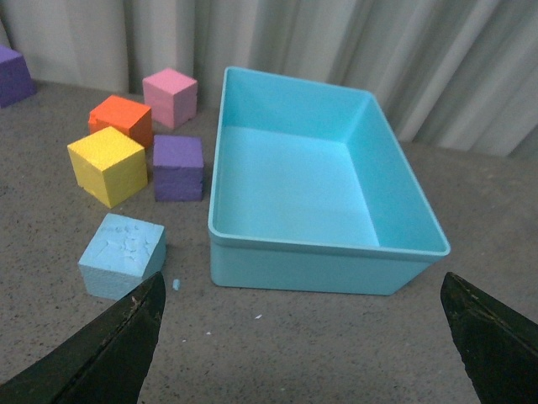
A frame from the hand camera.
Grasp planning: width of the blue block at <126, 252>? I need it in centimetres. approximately 7.3 cm
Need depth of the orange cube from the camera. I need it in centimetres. approximately 43.6 cm
